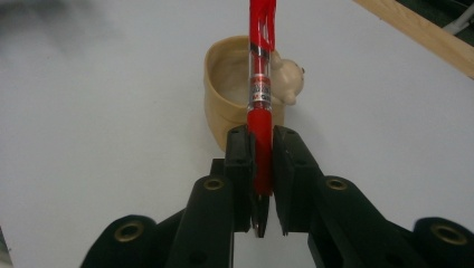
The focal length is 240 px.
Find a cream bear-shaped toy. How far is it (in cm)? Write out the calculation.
Pixel: (286, 73)
Opposite edges: (287, 59), (287, 104)
Size in pixels = 104 - 59 = 45 px
Physical size ≈ 3.0 cm
Distance = focal length · physical size / size in pixels = 240 · 3.0 / 45 = 16.0 cm
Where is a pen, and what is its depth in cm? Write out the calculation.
Pixel: (255, 57)
Opposite edges: (247, 118), (270, 118)
Size in pixels = 270 - 247 = 23 px
Physical size ≈ 1.0 cm
Distance = focal length · physical size / size in pixels = 240 · 1.0 / 23 = 10.4 cm
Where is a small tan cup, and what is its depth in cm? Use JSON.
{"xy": [226, 61], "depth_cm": 22.3}
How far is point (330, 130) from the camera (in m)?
0.263
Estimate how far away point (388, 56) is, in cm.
32.1
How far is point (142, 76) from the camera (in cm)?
28.3
